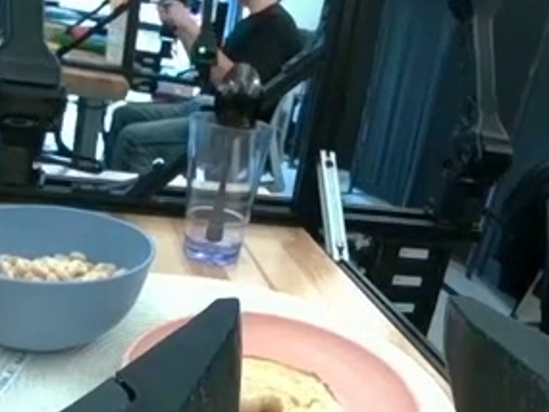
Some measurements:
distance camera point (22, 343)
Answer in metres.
0.407 metres
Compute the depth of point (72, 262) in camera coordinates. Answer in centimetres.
47.9 centimetres
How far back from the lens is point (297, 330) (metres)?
0.489 metres
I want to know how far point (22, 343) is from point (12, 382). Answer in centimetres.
2.6 centimetres
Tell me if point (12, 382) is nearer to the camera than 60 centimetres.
yep
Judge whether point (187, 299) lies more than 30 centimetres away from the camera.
yep
